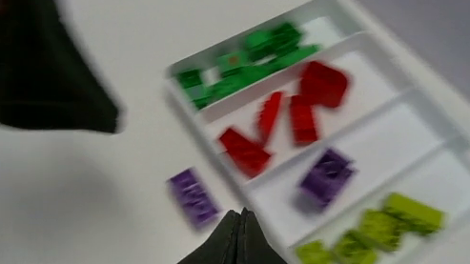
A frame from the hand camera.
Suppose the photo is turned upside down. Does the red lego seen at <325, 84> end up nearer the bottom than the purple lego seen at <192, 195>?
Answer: yes
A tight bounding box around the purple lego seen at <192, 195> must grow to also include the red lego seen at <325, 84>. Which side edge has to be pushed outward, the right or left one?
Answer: right
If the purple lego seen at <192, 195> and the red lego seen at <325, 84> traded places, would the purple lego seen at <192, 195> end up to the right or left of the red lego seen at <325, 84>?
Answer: right
